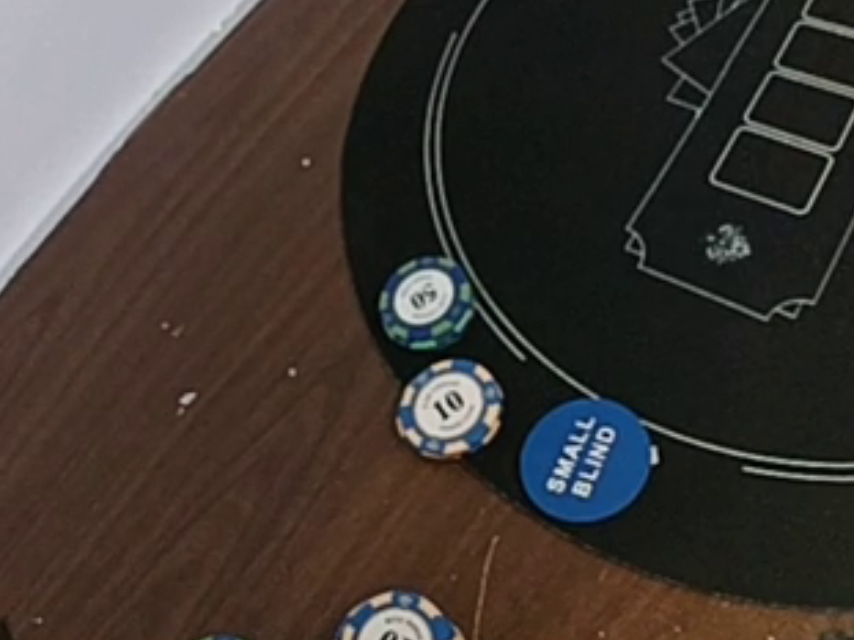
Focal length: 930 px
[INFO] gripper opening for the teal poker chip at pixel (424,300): 3.9 cm
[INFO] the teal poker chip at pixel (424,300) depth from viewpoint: 38.7 cm
